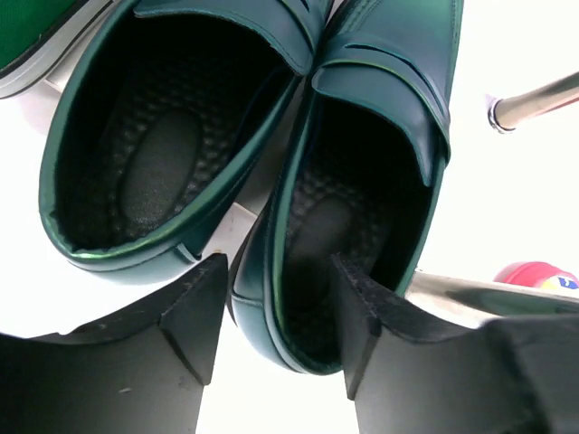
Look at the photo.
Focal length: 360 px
If the camera photo were rotated 360 degrees, which side of the flip-flop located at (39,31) would the glossy dark green loafer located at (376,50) appear on: left or right? right
For an arm entering from the left edge of the camera's view, which of the flip-flop or the glossy dark green loafer is first in line? the flip-flop
